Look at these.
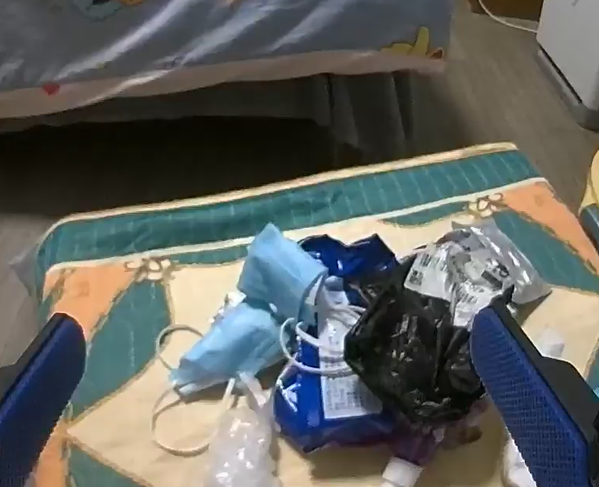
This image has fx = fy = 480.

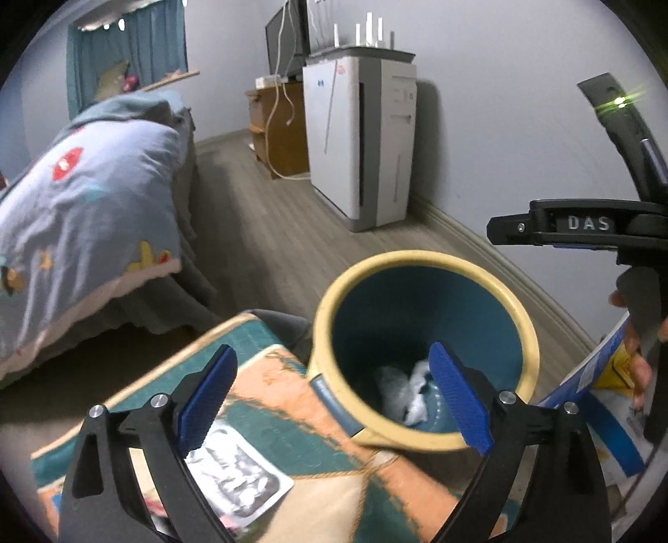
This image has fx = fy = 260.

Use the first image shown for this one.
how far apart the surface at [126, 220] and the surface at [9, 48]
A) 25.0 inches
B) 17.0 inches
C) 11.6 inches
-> B)
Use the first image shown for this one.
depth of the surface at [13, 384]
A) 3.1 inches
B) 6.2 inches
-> A)
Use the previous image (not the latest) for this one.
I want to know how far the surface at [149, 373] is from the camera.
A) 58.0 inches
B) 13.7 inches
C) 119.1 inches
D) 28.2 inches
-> B)
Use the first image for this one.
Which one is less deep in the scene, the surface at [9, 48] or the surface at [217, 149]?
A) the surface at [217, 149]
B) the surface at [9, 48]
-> B)
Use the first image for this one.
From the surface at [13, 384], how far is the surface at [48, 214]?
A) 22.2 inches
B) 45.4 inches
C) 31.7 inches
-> C)
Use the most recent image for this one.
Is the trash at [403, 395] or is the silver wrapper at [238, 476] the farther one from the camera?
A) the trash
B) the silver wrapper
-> A)
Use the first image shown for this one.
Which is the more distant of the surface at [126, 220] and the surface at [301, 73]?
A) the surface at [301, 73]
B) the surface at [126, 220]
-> A)
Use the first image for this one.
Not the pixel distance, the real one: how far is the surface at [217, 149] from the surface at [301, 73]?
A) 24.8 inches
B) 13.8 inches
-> B)
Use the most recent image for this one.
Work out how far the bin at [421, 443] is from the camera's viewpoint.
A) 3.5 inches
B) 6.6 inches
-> B)
